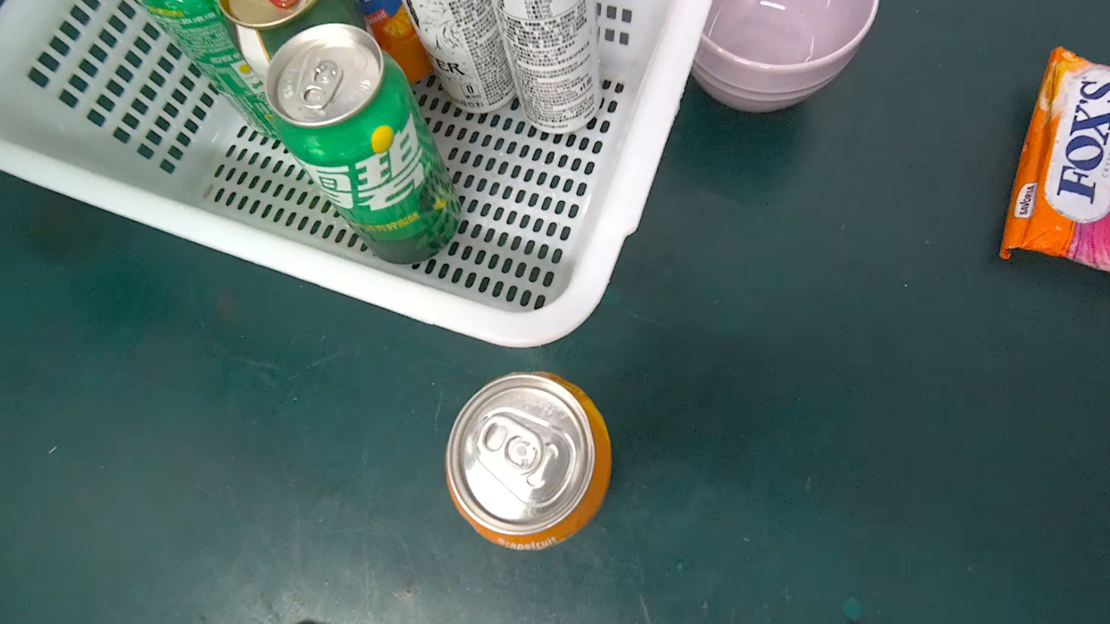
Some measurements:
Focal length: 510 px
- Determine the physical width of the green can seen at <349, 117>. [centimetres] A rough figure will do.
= 6
